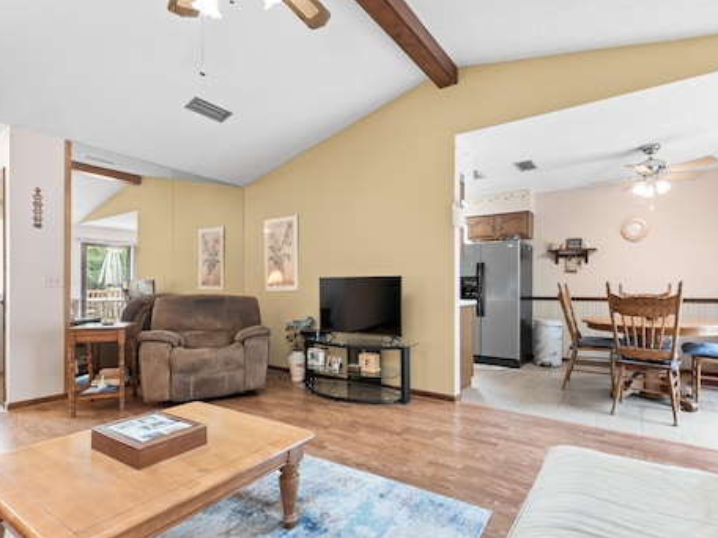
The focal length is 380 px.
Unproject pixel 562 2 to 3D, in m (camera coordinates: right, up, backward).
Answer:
(1.28, 1.65, -2.34)

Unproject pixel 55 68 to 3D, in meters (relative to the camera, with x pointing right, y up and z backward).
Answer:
(-2.17, 1.45, -3.08)

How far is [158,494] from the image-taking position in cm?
128

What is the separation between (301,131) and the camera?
4331mm

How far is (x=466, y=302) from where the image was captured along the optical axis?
3.80 metres

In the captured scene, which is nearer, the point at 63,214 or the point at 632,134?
the point at 632,134

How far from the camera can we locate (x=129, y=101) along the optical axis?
11.6 feet

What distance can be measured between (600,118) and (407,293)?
2255 millimetres

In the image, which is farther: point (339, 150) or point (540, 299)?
point (540, 299)

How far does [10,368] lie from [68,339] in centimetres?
48

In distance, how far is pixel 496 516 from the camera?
5.52ft

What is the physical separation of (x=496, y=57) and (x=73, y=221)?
4.18 meters

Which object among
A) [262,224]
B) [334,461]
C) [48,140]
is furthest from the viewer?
[262,224]

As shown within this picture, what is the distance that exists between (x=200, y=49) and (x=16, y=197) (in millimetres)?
2160

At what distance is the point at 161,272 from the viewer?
16.1 ft

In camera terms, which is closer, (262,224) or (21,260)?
(21,260)

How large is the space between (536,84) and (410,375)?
2.80 metres

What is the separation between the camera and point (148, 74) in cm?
325

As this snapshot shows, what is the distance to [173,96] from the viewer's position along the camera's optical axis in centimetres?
354

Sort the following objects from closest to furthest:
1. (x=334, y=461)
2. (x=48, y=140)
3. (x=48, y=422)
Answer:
(x=334, y=461) → (x=48, y=422) → (x=48, y=140)

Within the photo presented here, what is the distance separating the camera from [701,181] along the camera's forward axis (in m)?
4.25

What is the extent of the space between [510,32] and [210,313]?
3.70 meters

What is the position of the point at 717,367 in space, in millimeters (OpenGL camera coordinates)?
(4003, -1100, -3865)
